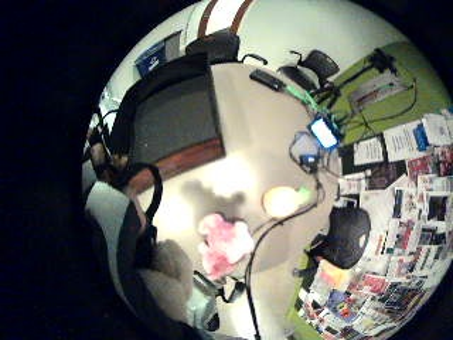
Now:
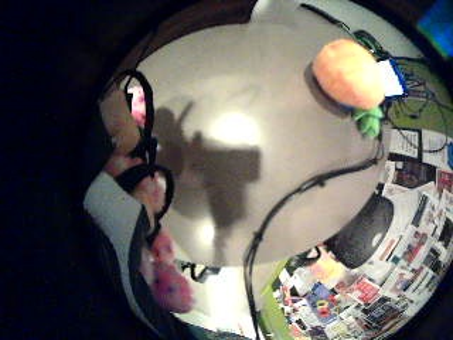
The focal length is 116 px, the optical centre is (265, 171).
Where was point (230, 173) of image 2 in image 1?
hidden
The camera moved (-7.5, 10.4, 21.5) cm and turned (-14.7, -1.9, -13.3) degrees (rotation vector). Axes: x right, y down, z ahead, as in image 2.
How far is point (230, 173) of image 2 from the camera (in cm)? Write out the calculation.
Match in image 1: hidden, so can't triangulate
Depth ≈ 12.2 cm
